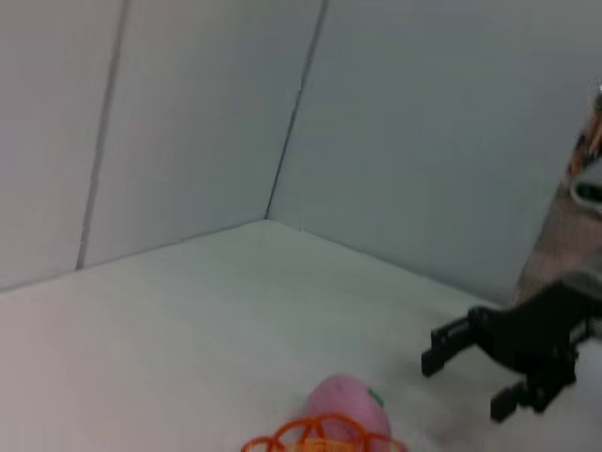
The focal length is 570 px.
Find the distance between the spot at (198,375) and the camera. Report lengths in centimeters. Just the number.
43.6

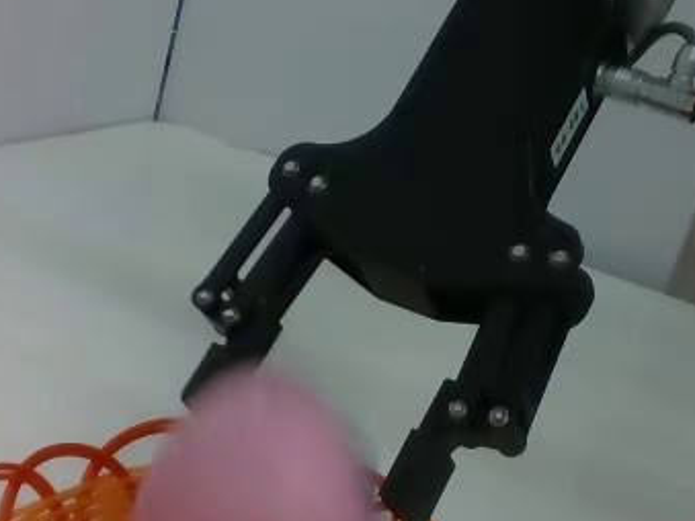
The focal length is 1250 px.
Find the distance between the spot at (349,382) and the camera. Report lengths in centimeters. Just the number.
51.9

